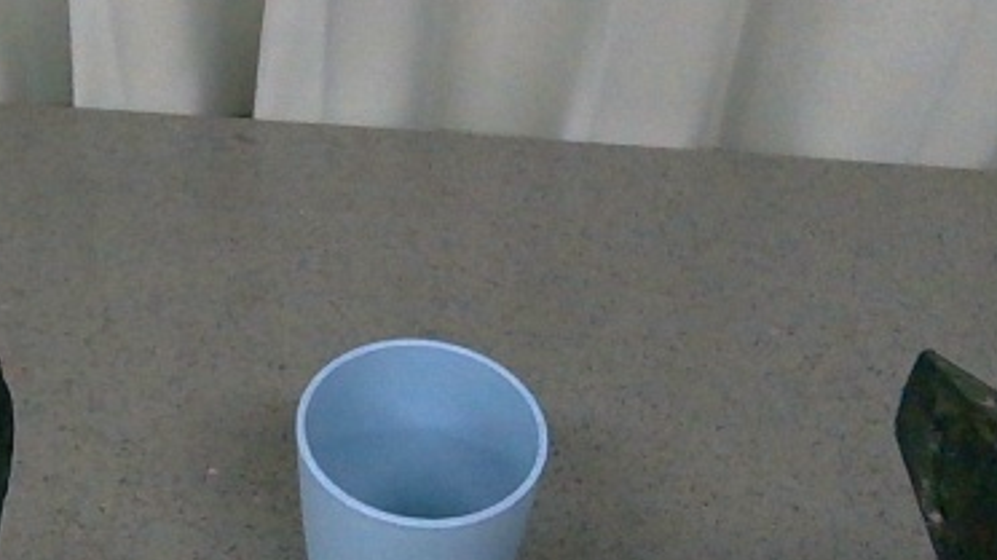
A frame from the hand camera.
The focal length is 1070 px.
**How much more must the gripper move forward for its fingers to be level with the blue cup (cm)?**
20.4

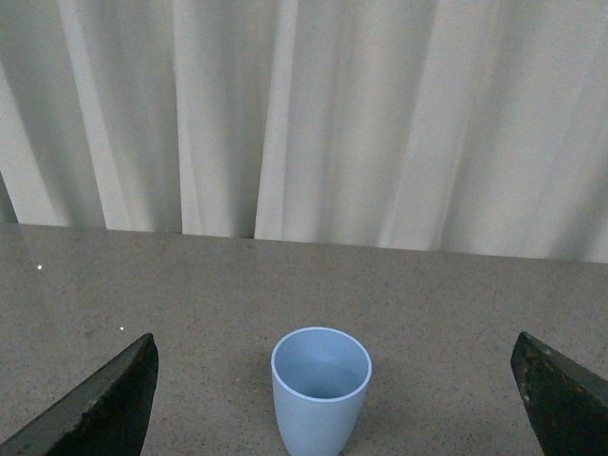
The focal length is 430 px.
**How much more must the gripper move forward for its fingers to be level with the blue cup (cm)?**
20.6

